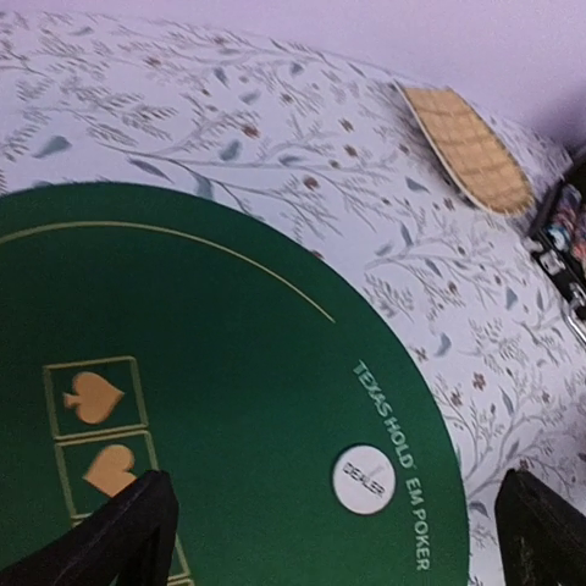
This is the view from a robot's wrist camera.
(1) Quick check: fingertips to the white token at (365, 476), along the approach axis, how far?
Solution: 11.8 cm
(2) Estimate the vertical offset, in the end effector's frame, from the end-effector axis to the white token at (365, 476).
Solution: Down: 14.0 cm
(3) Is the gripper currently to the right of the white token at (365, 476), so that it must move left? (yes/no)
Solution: No
